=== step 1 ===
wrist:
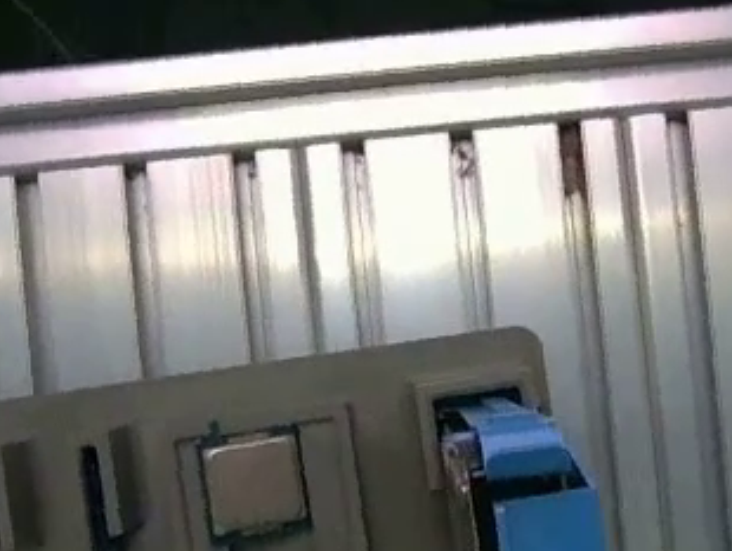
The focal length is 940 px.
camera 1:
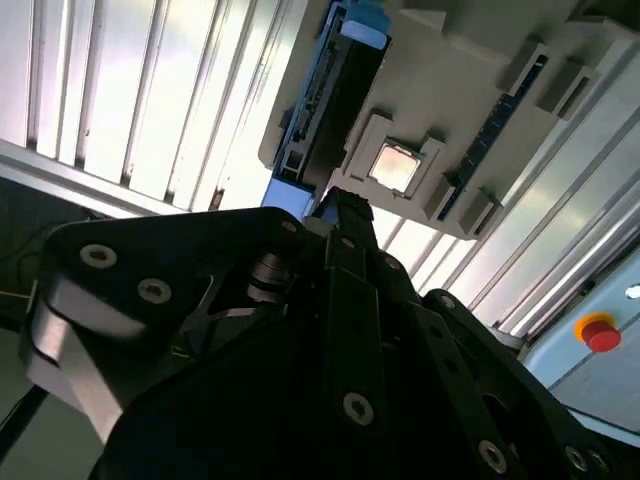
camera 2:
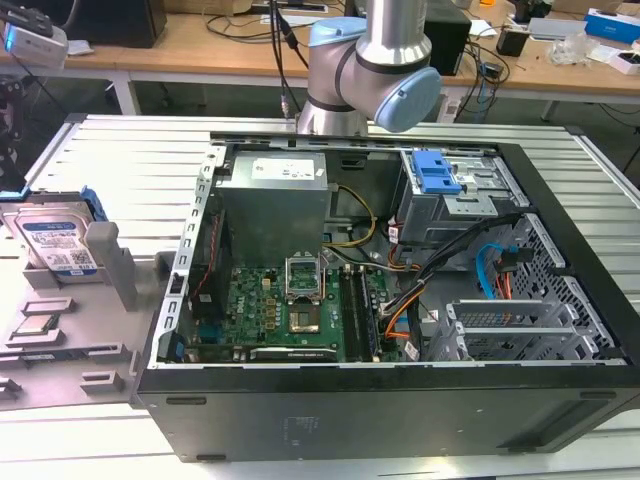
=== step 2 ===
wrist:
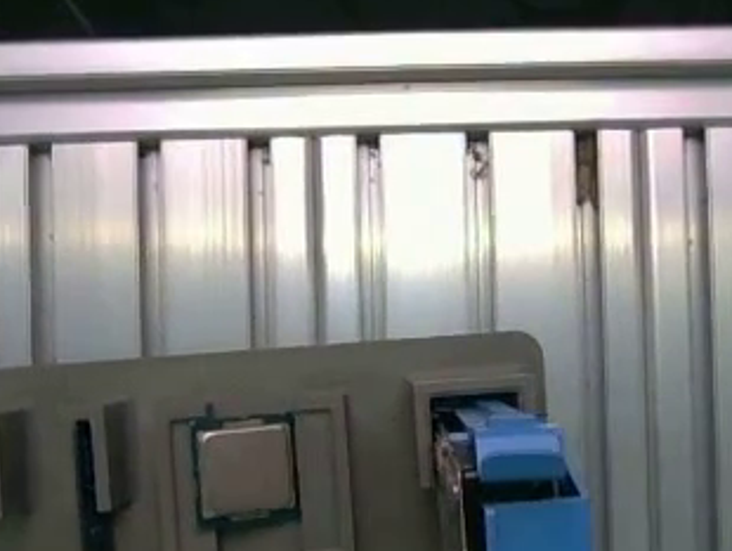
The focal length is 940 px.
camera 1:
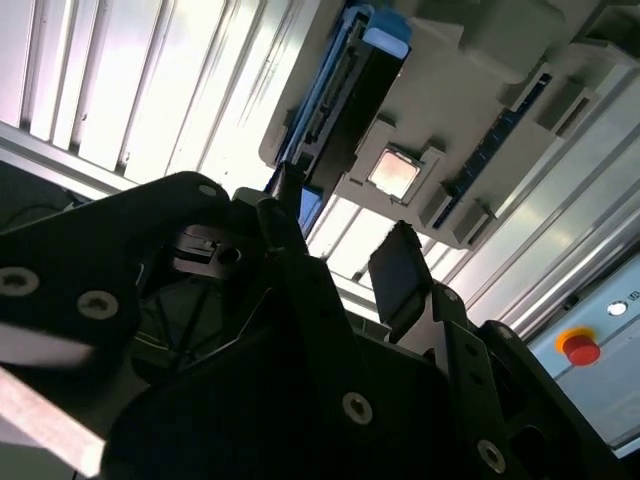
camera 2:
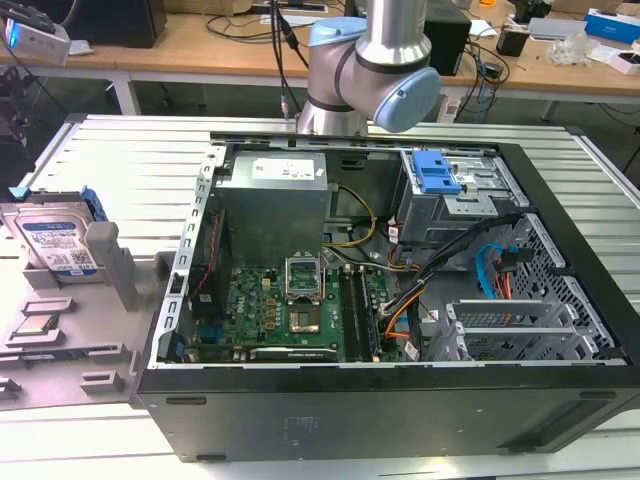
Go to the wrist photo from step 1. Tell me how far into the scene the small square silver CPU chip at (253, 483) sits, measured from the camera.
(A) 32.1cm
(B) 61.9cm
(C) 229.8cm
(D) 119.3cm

(A) 32.1cm

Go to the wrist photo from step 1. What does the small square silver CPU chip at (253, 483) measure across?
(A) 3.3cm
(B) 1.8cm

(A) 3.3cm

